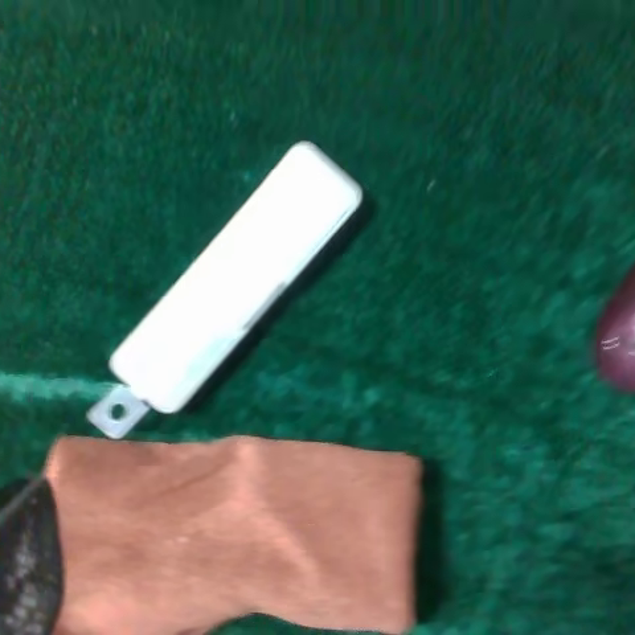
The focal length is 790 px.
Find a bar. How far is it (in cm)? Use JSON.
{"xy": [237, 279], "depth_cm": 33.2}
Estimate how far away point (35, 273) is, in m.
0.351
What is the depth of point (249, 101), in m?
0.340
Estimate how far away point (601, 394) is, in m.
0.349
